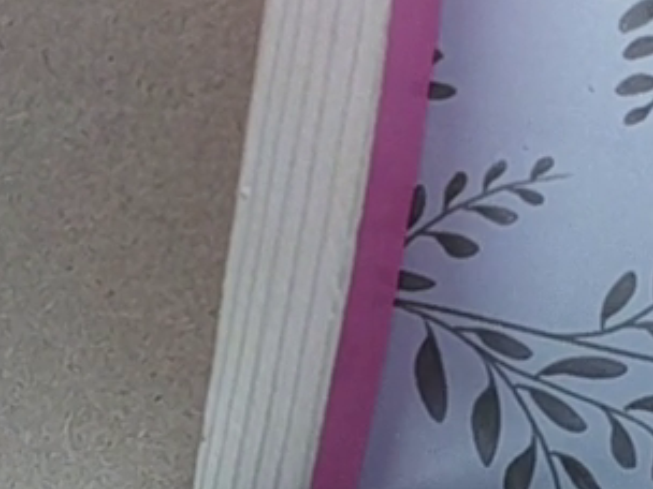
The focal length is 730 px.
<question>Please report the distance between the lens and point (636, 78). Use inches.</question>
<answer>Point (636, 78) sits about 3.2in away.</answer>
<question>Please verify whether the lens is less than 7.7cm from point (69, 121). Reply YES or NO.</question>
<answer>NO.</answer>
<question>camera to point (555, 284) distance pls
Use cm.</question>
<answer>It's 8.6cm away.</answer>
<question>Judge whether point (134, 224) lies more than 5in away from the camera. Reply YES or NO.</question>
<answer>NO.</answer>
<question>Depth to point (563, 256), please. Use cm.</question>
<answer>Somewhere near 8.5cm.</answer>
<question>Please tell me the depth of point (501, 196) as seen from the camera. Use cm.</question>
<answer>The camera is 8.8cm from point (501, 196).</answer>
